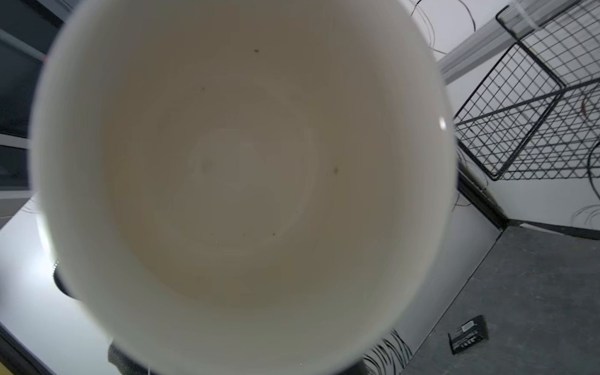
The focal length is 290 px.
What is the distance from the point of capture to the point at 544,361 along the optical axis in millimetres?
485

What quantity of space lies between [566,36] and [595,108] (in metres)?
0.161

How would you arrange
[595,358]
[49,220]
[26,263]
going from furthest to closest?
[26,263], [595,358], [49,220]

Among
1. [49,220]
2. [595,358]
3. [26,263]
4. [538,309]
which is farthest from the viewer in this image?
[26,263]

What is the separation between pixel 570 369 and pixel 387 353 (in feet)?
1.334

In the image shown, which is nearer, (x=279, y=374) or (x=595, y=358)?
(x=279, y=374)

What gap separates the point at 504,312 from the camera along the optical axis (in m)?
0.596

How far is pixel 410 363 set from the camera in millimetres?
713

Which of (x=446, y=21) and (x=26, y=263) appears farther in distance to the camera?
(x=26, y=263)

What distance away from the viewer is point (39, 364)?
71.4cm

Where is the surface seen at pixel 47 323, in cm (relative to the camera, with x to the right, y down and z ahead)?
(-60.7, 30.4, 71.7)

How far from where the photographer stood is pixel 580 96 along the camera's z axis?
0.411 metres

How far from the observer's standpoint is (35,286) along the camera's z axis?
717mm

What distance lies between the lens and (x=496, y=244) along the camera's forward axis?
0.731 m

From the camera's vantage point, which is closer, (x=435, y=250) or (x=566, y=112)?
(x=435, y=250)

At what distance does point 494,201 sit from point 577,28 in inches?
22.19

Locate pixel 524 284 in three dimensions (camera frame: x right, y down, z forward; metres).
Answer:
(0.456, 0.183, 0.601)

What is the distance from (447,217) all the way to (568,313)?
636 mm

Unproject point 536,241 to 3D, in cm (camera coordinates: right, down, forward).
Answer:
(51.8, 10.9, 64.1)

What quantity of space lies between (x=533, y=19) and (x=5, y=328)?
3.813 feet

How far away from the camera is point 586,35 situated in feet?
1.009

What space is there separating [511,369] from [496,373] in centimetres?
2.8

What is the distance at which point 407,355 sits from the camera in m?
0.783
